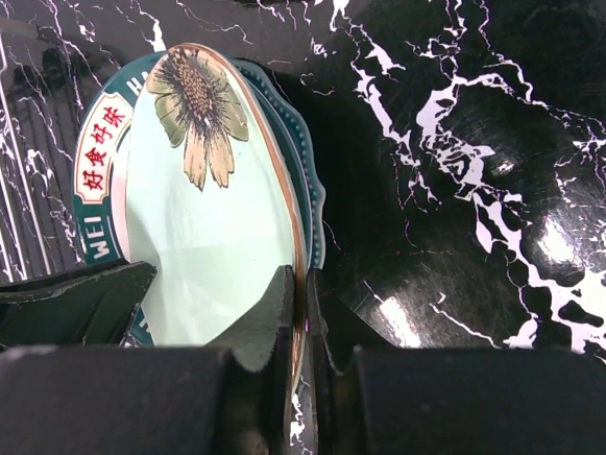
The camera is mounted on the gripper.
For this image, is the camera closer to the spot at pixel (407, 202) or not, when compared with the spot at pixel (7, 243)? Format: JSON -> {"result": true}
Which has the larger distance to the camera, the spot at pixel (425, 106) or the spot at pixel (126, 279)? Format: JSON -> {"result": "spot at pixel (126, 279)"}
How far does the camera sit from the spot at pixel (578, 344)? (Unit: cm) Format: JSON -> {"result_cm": 19.1}
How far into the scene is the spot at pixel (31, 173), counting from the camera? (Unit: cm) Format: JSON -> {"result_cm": 38.2}
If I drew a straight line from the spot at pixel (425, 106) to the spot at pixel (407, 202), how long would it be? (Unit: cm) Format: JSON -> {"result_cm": 5.0}
